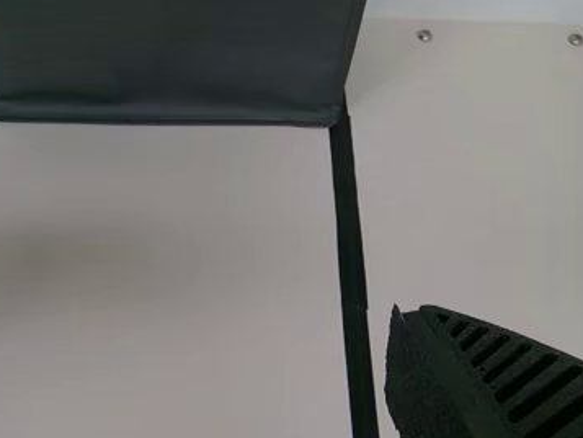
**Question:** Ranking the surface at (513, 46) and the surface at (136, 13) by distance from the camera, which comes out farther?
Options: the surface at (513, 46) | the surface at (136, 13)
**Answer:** the surface at (513, 46)

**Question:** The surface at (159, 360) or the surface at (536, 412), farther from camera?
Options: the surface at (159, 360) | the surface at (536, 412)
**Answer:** the surface at (159, 360)

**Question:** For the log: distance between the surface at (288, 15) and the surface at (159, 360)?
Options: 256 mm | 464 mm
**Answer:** 256 mm

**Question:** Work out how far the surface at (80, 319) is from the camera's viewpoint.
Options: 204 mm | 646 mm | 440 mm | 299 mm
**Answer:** 440 mm

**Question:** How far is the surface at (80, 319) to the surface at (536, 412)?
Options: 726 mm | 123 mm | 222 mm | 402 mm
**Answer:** 402 mm

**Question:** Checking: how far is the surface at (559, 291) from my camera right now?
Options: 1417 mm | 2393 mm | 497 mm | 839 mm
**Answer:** 497 mm

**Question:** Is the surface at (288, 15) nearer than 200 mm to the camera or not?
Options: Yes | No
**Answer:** No

